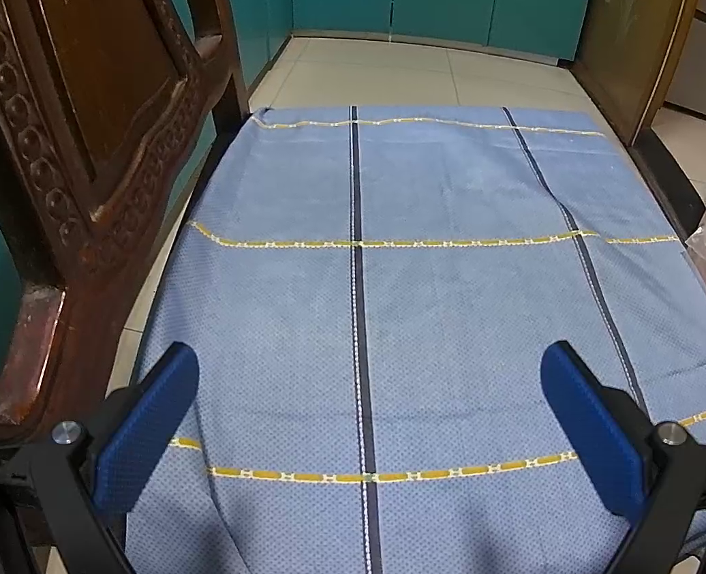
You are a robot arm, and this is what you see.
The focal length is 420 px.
How far off is pixel [104, 163] from the blue cloth near [398, 300]? Answer in cm. around 17.9 centimeters
Nearer to camera: the blue cloth near [398, 300], or pixel [86, 103]? pixel [86, 103]
Estimate depth: pixel [505, 118]. Answer in cm. around 38.3 centimeters
which one closer to camera, pixel [426, 83] or pixel [393, 134]? pixel [393, 134]
Estimate how far pixel [86, 103] lies from pixel [157, 7] in the physical scene. Answer in cm. around 9.8 centimeters
Could you check if pixel [157, 7] is closer to the camera than 8 centimeters? Yes or no? no
From the camera's point of view, how much farther is pixel [198, 209] than pixel [104, 163]? Answer in cm. around 11.7 centimeters
